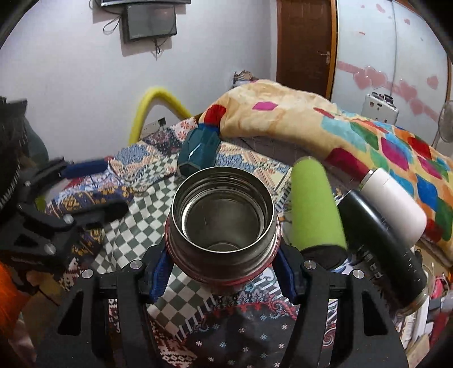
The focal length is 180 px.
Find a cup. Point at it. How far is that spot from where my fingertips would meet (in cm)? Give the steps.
Where the fingertips would meet: at (223, 235), depth ≈ 12.9 cm
Cup: at (222, 226), depth ≈ 12.8 cm
Ahead = object depth - fingertip depth = 12.8 - 12.9 = -0.1 cm
Right of the fingertips ≈ -0.1 cm
Down from the fingertips ≈ -0.8 cm
Total distance = √(ahead² + right² + down²) = √((-0.1)² + (-0.1)² + (-0.8)²) = 0.8 cm
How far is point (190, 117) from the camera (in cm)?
144.1
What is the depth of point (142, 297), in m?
0.060
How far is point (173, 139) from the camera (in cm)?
65.7
